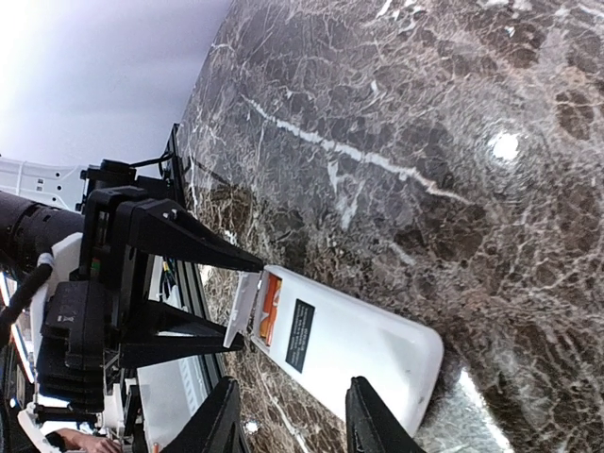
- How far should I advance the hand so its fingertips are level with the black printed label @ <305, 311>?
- 2.5 in.
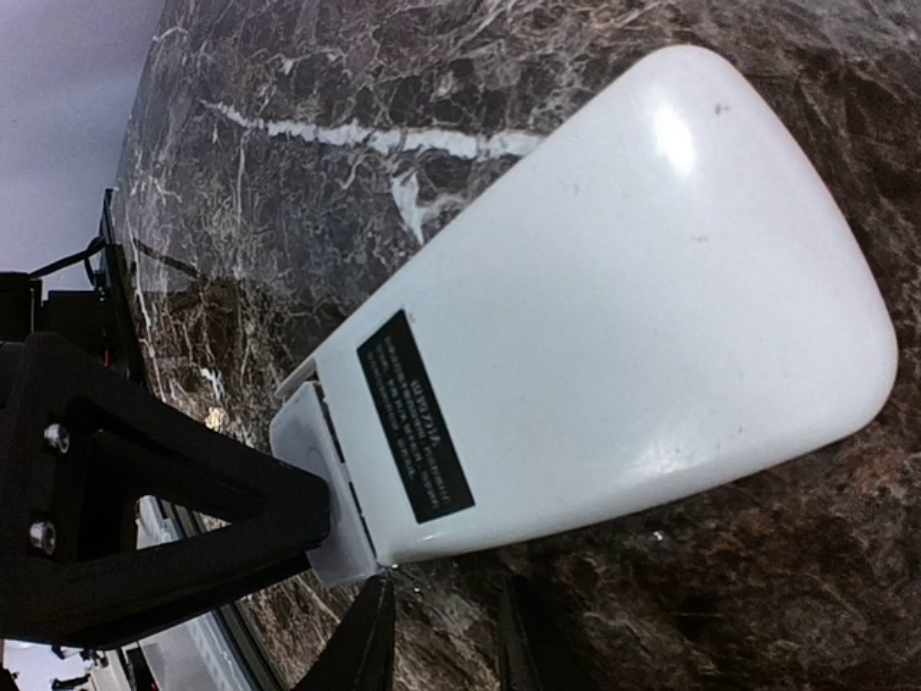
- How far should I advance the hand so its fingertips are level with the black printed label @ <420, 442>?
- 0.3 in.
